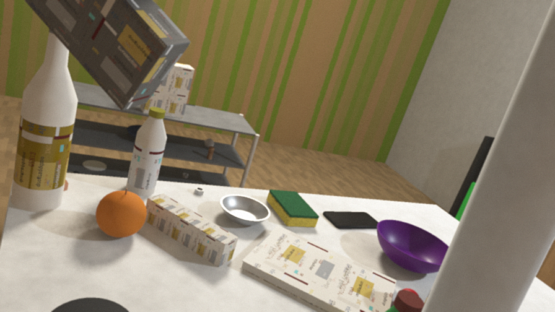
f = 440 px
straight-line distance the bowl near (411,245) to the bottle near (45,133) (cm): 76.4
line length the phone near (350,220) to the book near (318,274) (cm): 29.8
nearest to cam (the book near (318,274)|the bowl near (411,245)): book
depth of the point at (446,222) (cm): 124.2
the point at (149,168) depth (cm): 85.3
the phone near (350,220) distance from viewpoint (cm): 104.2
estimated 3D distance, the point at (321,217) to the point at (149,168) (cm): 40.5
the point at (321,217) distance from lens (cm): 102.5
